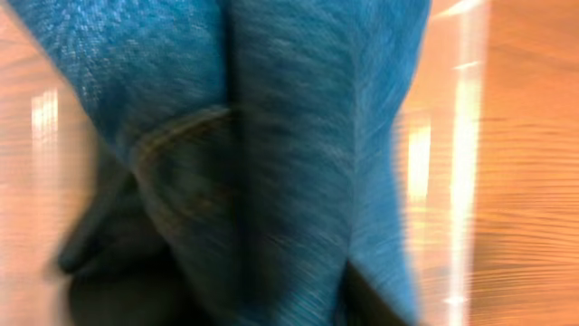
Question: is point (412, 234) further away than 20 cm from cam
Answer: yes

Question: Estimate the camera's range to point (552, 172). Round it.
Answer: 41 cm

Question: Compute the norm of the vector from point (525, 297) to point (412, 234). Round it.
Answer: 22 cm

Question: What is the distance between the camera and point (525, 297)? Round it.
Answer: 41 cm

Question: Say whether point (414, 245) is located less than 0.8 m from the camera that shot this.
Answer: yes

